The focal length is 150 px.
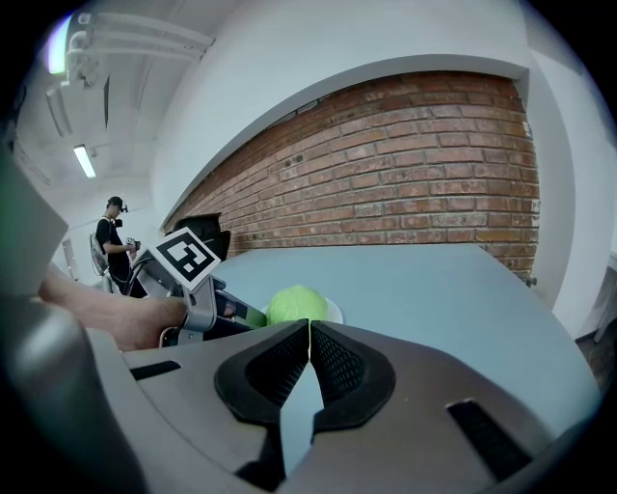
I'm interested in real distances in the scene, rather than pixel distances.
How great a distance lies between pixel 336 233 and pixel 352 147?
14.32 inches

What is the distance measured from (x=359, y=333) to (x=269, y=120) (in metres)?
0.828

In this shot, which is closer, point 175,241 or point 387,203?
point 175,241

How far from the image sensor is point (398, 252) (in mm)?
451

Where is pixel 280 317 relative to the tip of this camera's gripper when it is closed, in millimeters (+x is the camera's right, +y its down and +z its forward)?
(-35, 42, 77)

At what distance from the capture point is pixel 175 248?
122 millimetres

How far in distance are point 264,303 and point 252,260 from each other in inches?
16.04

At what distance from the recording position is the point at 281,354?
7.3 cm

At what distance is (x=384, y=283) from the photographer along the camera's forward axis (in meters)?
0.312

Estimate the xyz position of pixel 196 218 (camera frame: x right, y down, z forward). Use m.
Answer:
(-0.625, -0.159, 0.667)

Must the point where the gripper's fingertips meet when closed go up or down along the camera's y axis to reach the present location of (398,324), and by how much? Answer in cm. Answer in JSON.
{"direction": "down", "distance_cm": 6.7}

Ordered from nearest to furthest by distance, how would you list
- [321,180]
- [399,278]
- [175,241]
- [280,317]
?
[175,241] → [280,317] → [399,278] → [321,180]

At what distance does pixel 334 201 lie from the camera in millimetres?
604

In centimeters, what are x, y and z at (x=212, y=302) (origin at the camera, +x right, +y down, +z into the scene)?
(-10.0, 5.6, 12.7)

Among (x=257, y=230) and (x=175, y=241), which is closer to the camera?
(x=175, y=241)

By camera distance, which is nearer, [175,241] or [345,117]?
[175,241]

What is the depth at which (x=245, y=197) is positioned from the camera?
0.870 meters

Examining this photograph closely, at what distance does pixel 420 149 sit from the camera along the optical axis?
0.379 metres

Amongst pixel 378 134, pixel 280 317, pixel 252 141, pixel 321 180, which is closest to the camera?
pixel 280 317

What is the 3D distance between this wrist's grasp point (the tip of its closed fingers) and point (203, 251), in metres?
0.138

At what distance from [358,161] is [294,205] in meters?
0.356

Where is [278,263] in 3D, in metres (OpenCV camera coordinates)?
(-0.133, 0.066, 0.581)

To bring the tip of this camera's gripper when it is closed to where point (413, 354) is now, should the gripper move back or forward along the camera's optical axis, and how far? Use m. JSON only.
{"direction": "back", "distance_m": 0.053}

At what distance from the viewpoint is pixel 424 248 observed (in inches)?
16.94

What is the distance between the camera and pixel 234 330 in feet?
0.522

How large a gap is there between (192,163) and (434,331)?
62.32 inches

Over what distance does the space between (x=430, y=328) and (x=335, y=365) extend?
0.630 ft
